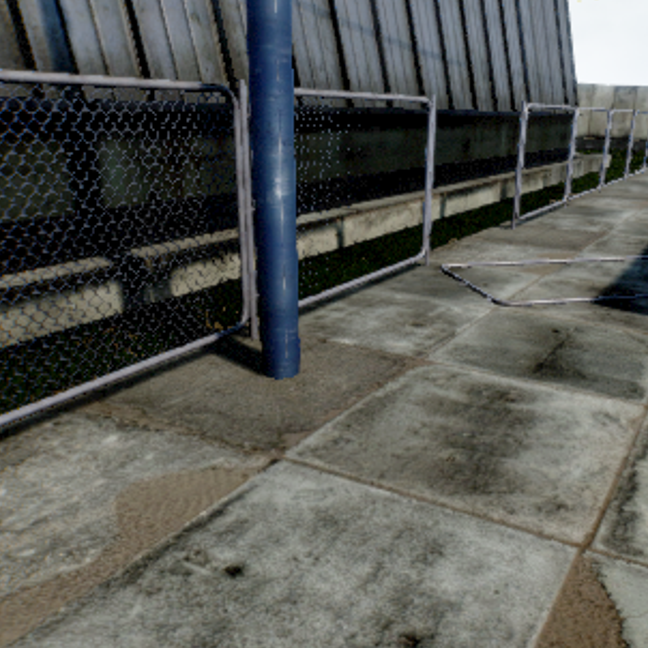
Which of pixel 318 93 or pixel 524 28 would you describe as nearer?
pixel 318 93

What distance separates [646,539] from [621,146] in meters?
41.0

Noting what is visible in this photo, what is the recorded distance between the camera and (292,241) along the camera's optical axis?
528cm

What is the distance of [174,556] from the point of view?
335cm

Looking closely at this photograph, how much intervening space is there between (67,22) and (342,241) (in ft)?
15.3

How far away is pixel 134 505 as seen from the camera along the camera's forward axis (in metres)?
3.80

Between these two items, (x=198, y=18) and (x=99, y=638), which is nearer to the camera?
(x=99, y=638)

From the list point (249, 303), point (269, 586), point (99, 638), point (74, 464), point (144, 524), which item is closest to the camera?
point (99, 638)

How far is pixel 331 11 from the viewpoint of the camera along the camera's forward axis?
11.6 meters

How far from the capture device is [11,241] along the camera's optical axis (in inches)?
280

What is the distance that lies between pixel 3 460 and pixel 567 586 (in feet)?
10.9

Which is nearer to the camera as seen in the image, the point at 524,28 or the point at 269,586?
the point at 269,586

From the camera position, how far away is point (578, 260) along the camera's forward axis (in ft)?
32.0

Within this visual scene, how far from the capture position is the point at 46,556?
134 inches

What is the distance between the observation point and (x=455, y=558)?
10.6ft

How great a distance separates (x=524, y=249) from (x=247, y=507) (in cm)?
808

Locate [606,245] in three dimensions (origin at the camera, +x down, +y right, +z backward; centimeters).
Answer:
(-129, 474, -1106)

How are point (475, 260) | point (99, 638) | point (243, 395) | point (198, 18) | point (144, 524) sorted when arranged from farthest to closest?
point (475, 260) > point (198, 18) > point (243, 395) > point (144, 524) > point (99, 638)

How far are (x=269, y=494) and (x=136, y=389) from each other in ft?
6.29

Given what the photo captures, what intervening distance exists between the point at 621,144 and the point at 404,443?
4036cm

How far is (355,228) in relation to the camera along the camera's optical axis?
36.1 feet

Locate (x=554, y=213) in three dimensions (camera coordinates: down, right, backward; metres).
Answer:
(-2.36, 5.06, -14.55)

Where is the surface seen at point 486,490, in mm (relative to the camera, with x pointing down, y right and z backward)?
(968, 949, -3830)
